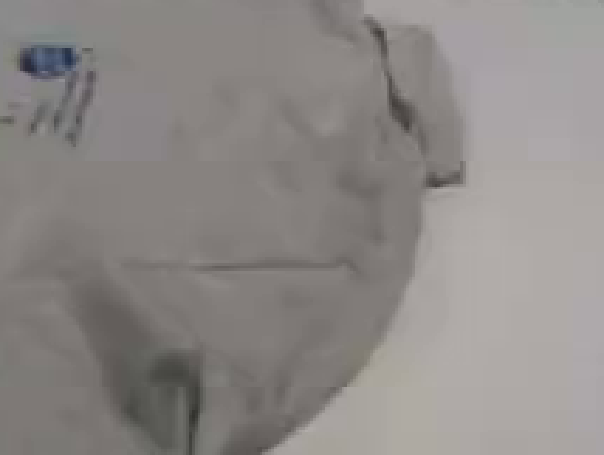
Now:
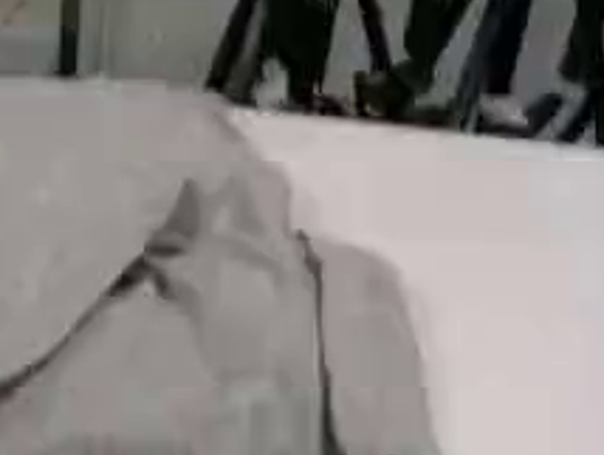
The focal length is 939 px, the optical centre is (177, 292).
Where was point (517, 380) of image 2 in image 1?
[505, 138]
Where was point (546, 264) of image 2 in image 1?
[527, 71]
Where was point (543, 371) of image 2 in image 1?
[523, 132]
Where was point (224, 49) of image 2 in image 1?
out of view
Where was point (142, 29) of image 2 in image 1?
out of view
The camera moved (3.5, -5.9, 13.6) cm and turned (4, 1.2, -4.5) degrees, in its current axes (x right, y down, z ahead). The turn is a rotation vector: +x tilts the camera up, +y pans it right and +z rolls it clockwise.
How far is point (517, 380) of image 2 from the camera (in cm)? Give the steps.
Same point in image 1: (505, 138)
Lens distortion: small
Without the rotation = (505, 138) rotated by (-4, -1.2, 4.5) degrees = (489, 230)
Shift in y = 230 - 380 = -150 px
Pixels from centre = 230 - 292 = -62 px
Depth = (focal length * move down - pixels from centre * move ahead) / shift = (939 * (-5.9) - (-62) * 13.6) / (-150) = (-5540.1 - (-843.2)) / (-150) = -4696.9 / (-150) = 31.3 cm
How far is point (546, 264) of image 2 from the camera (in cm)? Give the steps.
Same point in image 1: (527, 71)
Lens distortion: small
Without the rotation = (527, 71) rotated by (-4, -1.2, 4.5) degrees = (514, 167)
Shift in y = 167 - 264 = -97 px
Pixels from centre = 167 - 292 = -125 px
Depth = (focal length * move down - pixels from centre * move ahead) / shift = (939 * (-5.9) - (-125) * 13.6) / (-97) = (-5540.1 - (-1700)) / (-97) = -3840.1 / (-97) = 39.6 cm
